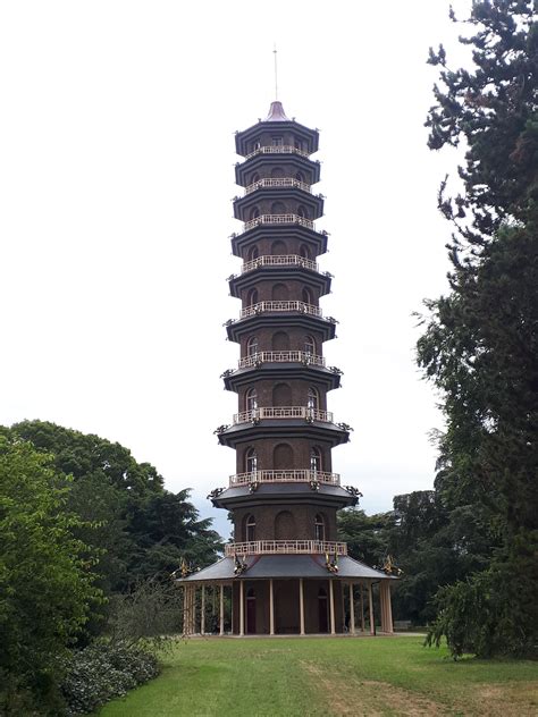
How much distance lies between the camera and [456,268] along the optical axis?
18.0 meters

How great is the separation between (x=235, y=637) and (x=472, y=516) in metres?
14.7

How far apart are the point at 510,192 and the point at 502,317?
3.15 metres

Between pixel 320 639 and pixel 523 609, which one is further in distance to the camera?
pixel 320 639

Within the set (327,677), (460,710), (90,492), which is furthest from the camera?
(90,492)

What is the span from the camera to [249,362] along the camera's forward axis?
1647 inches

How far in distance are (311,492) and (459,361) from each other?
15.0 metres

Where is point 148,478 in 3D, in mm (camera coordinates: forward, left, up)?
(62375, 10061, -9967)

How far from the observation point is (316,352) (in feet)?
140

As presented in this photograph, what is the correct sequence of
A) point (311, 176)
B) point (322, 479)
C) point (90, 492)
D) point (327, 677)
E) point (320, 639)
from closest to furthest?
1. point (327, 677)
2. point (90, 492)
3. point (320, 639)
4. point (322, 479)
5. point (311, 176)

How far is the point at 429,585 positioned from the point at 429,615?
5.85 ft

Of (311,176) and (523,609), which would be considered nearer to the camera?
(523,609)

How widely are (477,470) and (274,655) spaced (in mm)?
11932

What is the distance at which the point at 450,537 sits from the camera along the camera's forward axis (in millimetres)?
44562

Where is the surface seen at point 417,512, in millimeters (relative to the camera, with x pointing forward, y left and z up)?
(49219, -9728, -10101)

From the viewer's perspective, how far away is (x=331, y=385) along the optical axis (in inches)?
1668

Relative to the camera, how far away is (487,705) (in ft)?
47.1

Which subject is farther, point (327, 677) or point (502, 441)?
point (327, 677)

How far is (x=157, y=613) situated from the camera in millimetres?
21234

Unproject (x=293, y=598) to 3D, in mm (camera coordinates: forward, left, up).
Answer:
(37625, -1225, -12052)

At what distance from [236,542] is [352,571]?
6279 mm

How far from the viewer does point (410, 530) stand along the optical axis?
49.1m

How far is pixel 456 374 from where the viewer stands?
2436 cm
